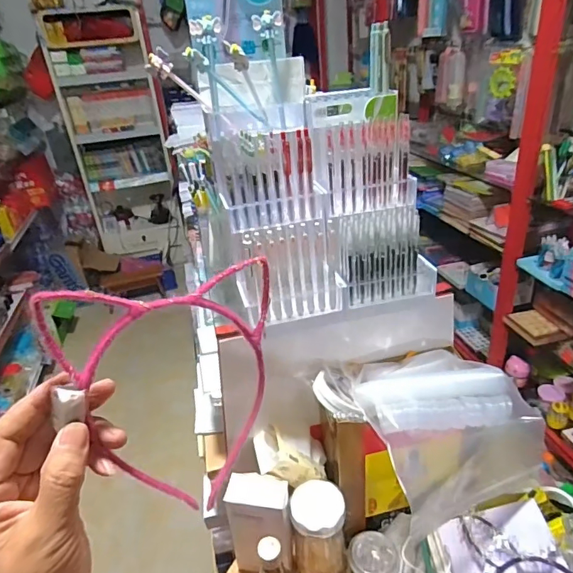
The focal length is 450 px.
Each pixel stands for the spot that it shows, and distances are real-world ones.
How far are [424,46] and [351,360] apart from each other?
1.982 meters

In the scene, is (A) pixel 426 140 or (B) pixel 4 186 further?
(B) pixel 4 186

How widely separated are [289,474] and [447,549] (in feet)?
0.836

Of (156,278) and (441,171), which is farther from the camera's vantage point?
(156,278)

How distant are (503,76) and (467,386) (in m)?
1.315

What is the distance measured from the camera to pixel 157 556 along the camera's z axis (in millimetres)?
1428

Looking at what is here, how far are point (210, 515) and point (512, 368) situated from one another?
1.290 meters

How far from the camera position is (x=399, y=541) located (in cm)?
75.5

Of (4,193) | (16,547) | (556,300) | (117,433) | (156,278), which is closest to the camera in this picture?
(16,547)

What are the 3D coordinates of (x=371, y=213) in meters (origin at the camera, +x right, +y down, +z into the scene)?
(0.127, -0.109, 0.674)

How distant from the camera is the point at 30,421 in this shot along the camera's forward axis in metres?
0.248

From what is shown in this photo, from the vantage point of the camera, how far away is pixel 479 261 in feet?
6.195

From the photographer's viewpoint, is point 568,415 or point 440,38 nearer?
point 568,415

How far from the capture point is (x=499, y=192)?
5.510 feet

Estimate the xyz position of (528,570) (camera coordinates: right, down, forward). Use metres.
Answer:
(0.340, 0.398, 0.632)

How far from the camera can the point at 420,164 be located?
2171 mm

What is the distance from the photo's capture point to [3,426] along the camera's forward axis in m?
0.240

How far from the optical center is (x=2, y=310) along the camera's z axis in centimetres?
207.1

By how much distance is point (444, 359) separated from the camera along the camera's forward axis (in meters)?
0.723

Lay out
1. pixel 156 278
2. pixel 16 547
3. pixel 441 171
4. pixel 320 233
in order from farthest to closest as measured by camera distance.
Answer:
pixel 156 278 > pixel 441 171 > pixel 320 233 > pixel 16 547

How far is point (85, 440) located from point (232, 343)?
45.3cm

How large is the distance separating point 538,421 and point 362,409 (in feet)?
0.860

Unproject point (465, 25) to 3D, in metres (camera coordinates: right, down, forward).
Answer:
(0.736, -1.072, 1.851)
